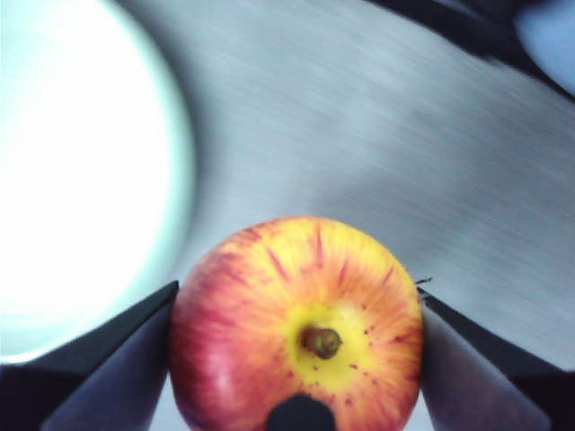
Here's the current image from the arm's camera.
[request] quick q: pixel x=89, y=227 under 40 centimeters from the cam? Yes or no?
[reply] Yes.
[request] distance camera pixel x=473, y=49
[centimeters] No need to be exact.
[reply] 21
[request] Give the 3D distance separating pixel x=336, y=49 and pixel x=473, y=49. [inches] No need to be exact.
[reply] 3
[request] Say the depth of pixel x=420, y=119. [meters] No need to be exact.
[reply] 0.21
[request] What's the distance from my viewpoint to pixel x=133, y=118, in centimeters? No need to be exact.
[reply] 21
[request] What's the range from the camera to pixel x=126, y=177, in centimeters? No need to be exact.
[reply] 21
